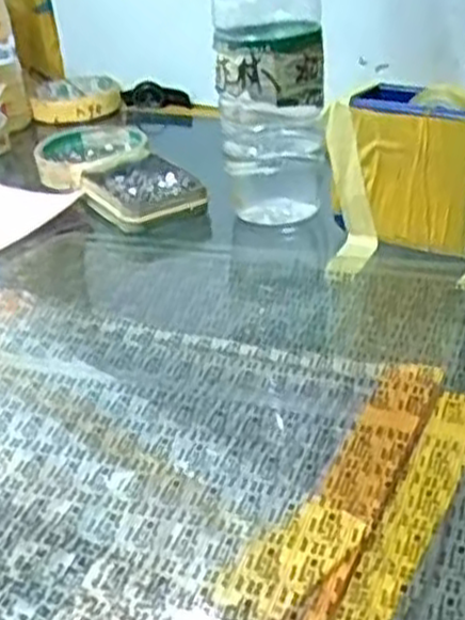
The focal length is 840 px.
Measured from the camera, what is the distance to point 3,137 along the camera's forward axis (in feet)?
2.406

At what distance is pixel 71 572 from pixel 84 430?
3.12 inches

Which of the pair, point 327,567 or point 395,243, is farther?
point 395,243

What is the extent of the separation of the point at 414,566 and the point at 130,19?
72.7 centimetres

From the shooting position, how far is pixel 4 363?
40.0 cm

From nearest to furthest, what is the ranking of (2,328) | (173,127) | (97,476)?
(97,476)
(2,328)
(173,127)

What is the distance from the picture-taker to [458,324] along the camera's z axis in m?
0.396

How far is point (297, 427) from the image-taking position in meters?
0.336

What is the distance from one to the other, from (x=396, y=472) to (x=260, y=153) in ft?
0.895

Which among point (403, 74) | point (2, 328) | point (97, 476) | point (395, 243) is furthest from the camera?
point (403, 74)

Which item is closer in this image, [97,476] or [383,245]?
[97,476]

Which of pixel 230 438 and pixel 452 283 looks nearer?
pixel 230 438

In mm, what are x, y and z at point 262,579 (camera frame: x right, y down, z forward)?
(10, 87, 266)

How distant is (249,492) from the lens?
30.3 cm

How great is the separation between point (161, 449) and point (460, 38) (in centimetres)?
47.0

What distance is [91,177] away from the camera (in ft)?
2.001

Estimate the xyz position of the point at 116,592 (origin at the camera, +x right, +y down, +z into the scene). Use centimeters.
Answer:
(-3.7, 9.1, 26.8)

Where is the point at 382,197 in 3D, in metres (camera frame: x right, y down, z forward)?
(0.088, -0.065, 0.486)

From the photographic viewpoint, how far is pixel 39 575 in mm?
278

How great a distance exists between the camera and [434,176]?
1.522ft

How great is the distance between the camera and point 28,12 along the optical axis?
850 mm

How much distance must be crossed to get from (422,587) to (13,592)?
0.435 feet
